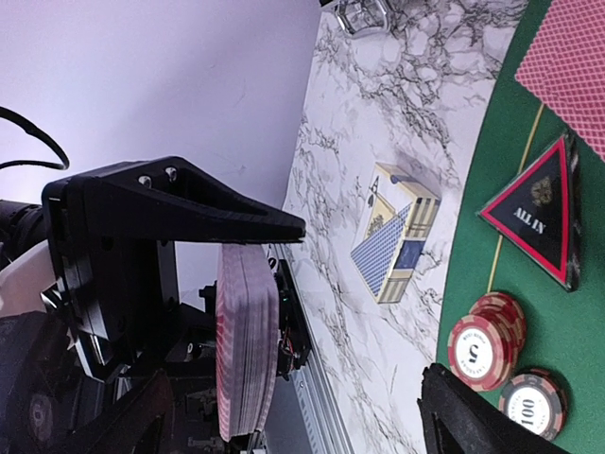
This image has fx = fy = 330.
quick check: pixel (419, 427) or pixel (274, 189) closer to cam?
pixel (419, 427)
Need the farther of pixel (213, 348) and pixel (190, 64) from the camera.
pixel (190, 64)
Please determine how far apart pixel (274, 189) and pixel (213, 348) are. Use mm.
approximately 495 mm
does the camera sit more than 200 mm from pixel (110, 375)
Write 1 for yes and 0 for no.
0
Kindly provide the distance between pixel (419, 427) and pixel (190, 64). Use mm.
approximately 564 mm
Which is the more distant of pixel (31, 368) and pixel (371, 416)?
pixel (371, 416)
